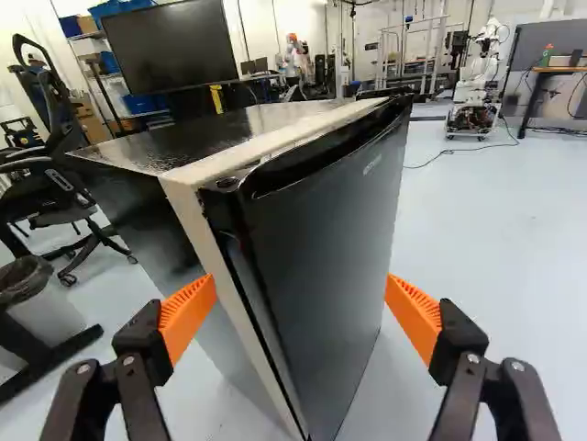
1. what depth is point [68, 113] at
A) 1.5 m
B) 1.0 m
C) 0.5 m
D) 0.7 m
B
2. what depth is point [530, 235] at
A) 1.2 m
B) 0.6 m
A
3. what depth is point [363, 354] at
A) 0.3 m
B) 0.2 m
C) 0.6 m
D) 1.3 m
C
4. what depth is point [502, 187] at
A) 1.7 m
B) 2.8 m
A
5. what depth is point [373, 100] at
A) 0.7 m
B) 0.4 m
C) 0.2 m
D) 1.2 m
B
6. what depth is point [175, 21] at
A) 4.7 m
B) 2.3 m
B
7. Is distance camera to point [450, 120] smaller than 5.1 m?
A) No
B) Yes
B
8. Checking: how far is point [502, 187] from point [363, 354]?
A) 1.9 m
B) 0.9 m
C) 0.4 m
A
